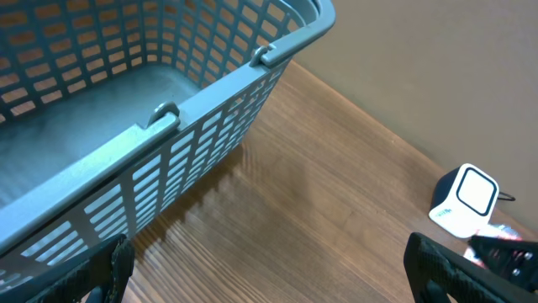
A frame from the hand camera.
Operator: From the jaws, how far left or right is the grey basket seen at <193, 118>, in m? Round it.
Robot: Probably 0.05 m to the left.
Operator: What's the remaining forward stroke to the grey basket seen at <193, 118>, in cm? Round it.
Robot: I'd say 9 cm.
